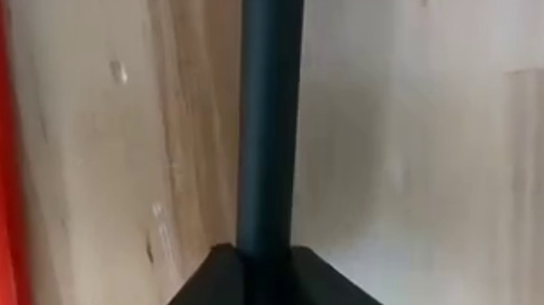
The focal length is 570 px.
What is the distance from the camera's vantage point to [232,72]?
0.10 meters

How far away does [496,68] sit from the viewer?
0.11 meters

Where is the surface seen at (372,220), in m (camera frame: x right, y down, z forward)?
(0.020, 0.014, 0.115)

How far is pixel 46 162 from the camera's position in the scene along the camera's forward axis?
106mm

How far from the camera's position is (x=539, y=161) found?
0.374 ft

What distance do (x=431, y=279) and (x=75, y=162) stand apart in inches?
2.99

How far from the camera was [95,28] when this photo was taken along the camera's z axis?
3.98 inches

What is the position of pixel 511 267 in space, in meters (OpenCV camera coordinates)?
(0.049, 0.024, 0.120)

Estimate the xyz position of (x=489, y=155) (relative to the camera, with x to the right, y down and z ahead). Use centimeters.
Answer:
(4.2, 0.1, 11.3)

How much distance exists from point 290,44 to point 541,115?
54mm

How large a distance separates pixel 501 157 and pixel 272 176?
0.05 meters

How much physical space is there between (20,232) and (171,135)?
37mm

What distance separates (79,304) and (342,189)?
6.0 centimetres

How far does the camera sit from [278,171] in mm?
93

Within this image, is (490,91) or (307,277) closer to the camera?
(307,277)

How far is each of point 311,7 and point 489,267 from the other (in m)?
0.06

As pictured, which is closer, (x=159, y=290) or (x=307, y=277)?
(x=307, y=277)

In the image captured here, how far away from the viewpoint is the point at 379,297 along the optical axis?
119 millimetres

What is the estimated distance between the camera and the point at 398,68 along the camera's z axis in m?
0.11

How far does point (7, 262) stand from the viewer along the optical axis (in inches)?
4.24
